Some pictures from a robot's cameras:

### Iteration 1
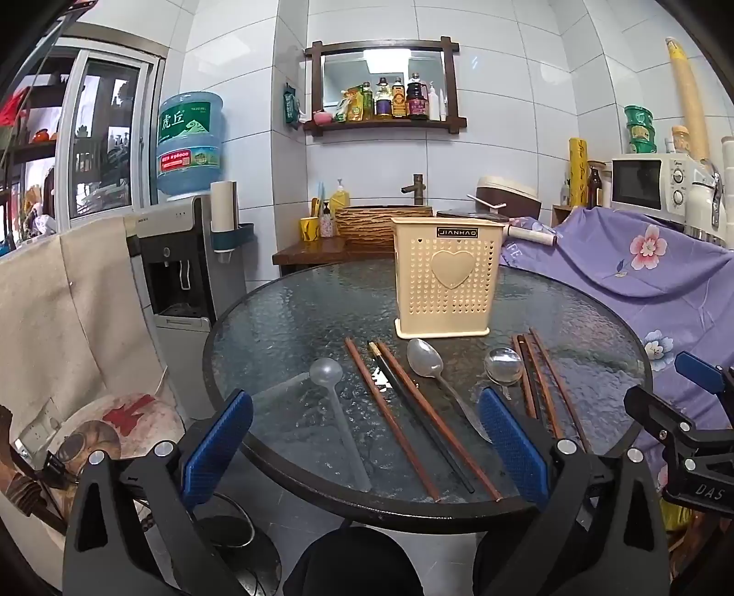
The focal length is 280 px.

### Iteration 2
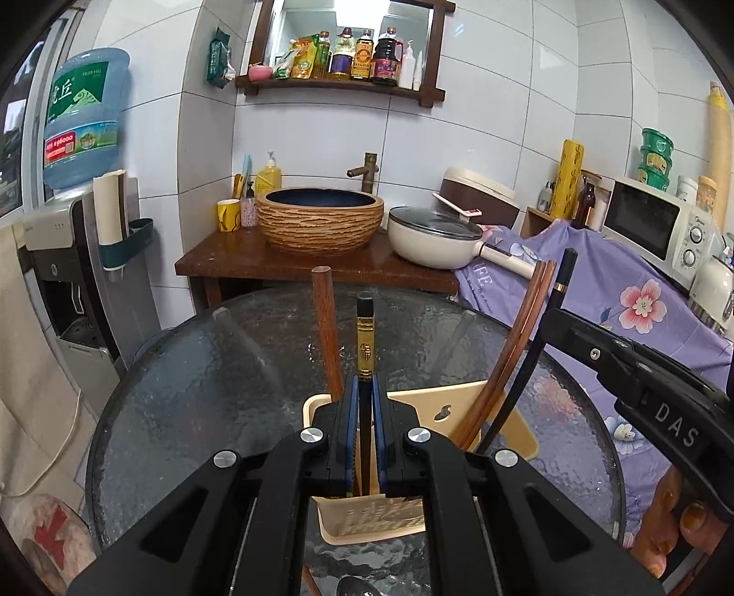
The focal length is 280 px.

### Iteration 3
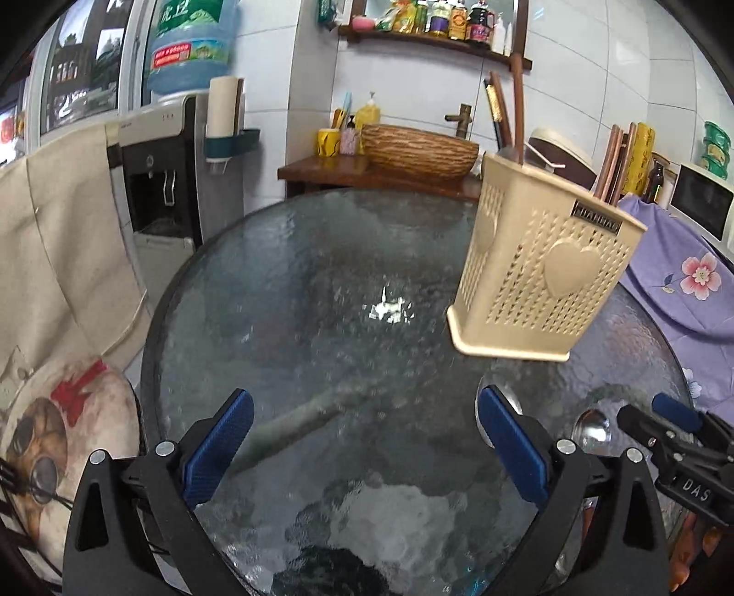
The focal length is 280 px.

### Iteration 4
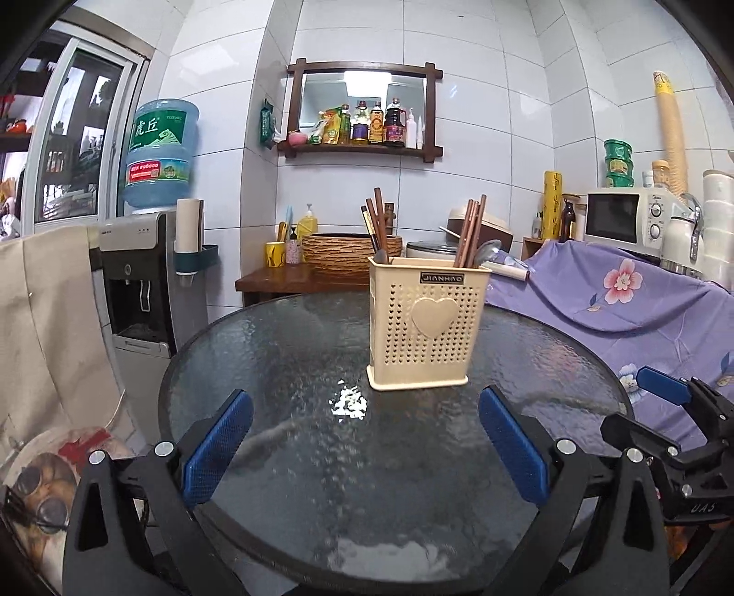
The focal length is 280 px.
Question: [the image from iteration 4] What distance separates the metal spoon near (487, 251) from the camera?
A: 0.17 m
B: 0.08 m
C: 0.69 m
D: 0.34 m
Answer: D

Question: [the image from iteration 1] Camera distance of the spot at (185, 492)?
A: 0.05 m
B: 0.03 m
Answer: A

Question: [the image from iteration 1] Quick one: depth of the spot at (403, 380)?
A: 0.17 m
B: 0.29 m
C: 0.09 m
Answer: B

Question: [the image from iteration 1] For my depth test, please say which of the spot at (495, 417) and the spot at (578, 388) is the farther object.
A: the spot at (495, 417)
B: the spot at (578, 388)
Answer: B

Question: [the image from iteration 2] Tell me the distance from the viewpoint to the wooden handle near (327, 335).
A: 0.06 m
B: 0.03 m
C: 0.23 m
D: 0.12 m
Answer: D

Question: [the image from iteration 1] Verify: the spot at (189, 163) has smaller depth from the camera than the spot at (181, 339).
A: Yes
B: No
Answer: A

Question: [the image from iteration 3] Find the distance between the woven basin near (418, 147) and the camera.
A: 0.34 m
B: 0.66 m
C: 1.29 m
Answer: B

